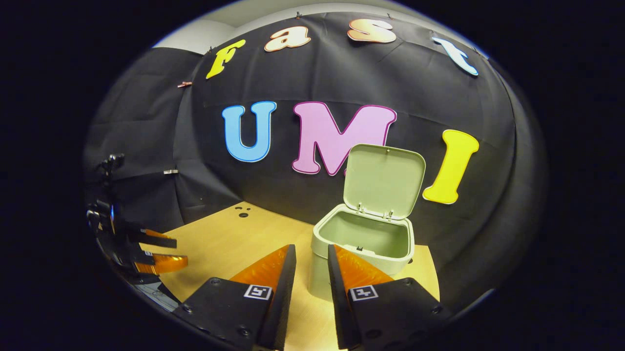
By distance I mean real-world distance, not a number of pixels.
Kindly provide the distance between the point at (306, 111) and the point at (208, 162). 68.2 cm.
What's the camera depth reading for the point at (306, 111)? 49.7 cm.
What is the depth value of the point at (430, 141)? 37.4 cm.
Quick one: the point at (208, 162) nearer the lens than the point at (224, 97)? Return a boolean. False
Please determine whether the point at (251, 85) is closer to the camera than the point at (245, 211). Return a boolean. True
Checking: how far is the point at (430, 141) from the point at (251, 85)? 73.7 cm.
